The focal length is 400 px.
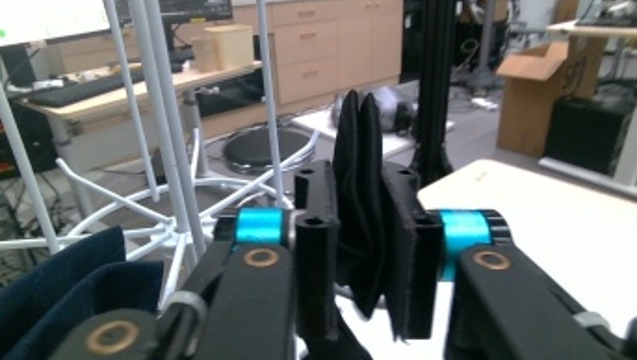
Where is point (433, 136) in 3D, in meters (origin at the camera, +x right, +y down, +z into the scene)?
(0.415, -0.158, 1.457)

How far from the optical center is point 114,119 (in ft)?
5.47

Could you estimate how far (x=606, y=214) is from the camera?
1.760 ft

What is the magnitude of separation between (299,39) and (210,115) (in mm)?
857

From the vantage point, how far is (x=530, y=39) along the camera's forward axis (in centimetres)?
349.7

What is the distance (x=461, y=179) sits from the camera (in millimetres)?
646

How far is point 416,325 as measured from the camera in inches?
3.32

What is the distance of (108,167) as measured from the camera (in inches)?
92.47

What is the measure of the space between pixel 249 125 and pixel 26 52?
61.79 inches

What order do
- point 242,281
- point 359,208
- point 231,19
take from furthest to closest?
1. point 231,19
2. point 359,208
3. point 242,281

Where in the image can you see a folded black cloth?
[357, 140]

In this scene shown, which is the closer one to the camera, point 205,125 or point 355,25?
point 205,125

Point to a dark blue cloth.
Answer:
(41, 297)

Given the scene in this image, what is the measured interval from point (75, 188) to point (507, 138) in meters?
2.14

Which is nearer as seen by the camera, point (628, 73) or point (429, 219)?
point (429, 219)

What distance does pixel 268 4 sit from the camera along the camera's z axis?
2.64 meters

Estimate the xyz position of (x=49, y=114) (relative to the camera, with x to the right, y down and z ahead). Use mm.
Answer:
(-784, -192, 1155)

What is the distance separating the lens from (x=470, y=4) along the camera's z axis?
10.844 feet

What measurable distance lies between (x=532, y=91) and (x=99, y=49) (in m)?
2.25
